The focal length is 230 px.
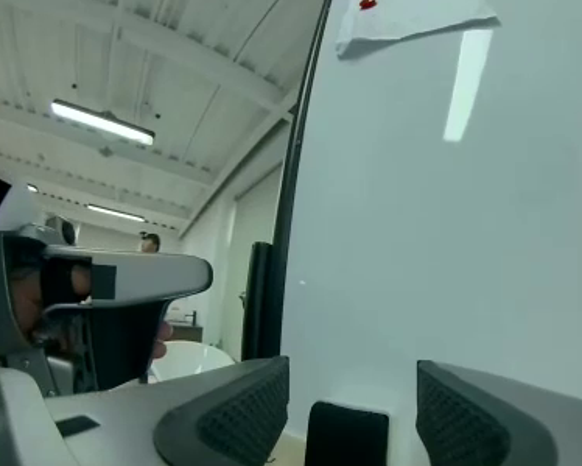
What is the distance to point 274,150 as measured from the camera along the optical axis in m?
2.357

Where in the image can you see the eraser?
[347,462]

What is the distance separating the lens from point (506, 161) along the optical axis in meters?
0.113

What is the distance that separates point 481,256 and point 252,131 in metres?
2.593

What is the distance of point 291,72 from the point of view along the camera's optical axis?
180.1cm

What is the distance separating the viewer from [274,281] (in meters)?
0.219

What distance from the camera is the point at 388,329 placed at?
140 millimetres

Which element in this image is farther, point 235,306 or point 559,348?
point 235,306

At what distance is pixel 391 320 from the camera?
0.140 m

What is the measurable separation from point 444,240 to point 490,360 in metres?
0.081

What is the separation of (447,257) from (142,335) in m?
0.219

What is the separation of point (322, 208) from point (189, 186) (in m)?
4.137

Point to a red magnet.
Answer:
(368, 3)

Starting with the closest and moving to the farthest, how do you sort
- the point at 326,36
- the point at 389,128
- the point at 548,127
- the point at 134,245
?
the point at 548,127 < the point at 389,128 < the point at 326,36 < the point at 134,245

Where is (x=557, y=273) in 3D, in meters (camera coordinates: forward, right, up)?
(0.077, 0.147, -0.022)

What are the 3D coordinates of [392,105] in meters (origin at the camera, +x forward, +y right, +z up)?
(0.191, 0.089, 0.122)

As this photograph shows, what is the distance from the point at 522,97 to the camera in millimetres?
112

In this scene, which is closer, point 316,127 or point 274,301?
point 274,301

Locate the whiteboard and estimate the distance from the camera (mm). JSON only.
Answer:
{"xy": [557, 181], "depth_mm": 87}

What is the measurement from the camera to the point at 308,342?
18.0cm
